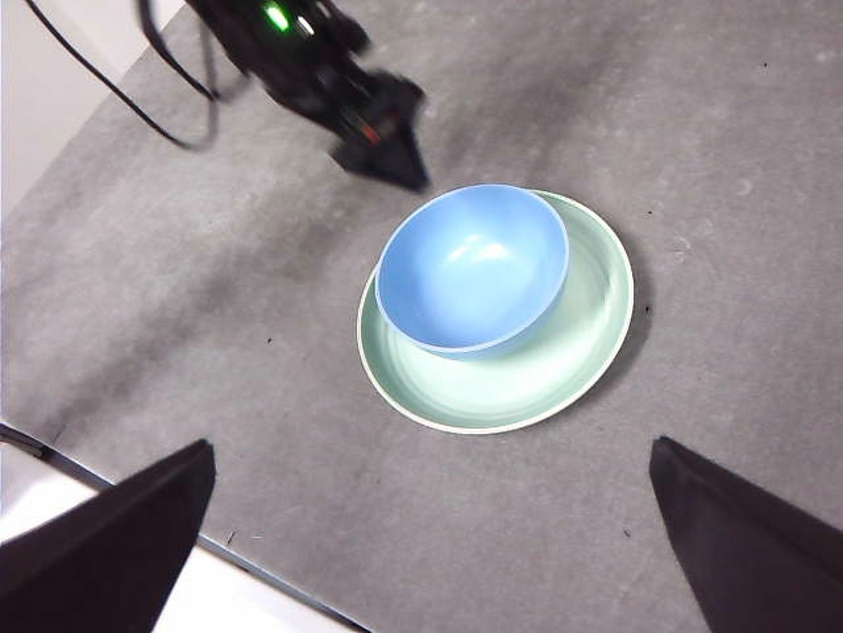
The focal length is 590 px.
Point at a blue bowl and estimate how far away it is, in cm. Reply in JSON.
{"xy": [472, 269], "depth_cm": 46.7}
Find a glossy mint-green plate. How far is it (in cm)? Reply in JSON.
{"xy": [507, 392], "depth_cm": 40.5}
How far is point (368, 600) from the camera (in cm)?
36.9
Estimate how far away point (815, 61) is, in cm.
46.2
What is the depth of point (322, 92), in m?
0.353
